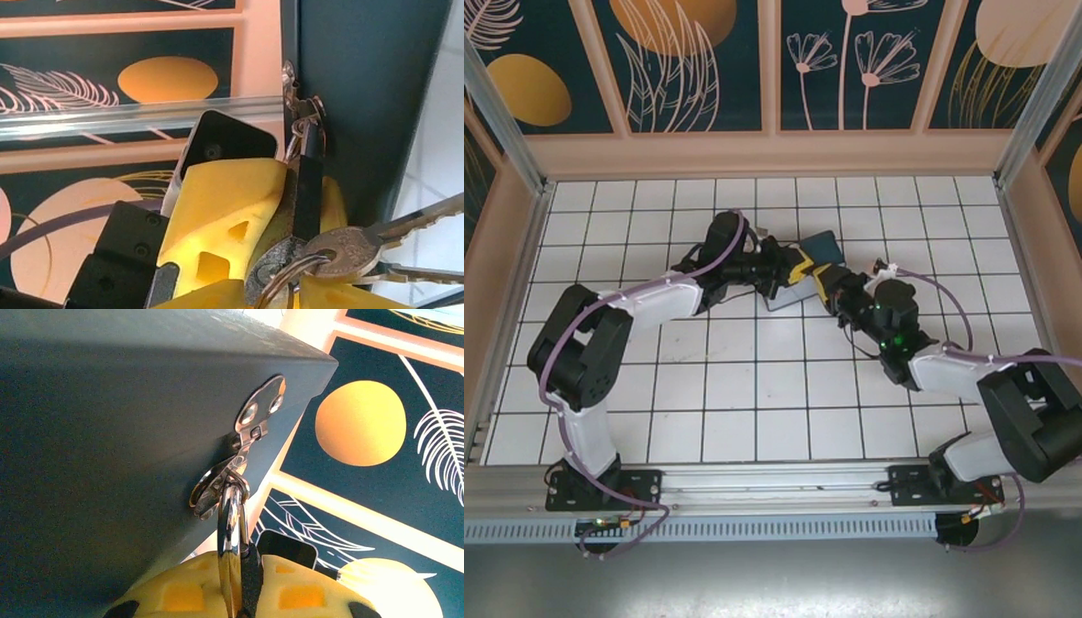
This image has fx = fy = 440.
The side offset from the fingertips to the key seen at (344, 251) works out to 15 mm to the right.
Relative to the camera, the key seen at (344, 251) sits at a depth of 90 mm.
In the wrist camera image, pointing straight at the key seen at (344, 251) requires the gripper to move up.
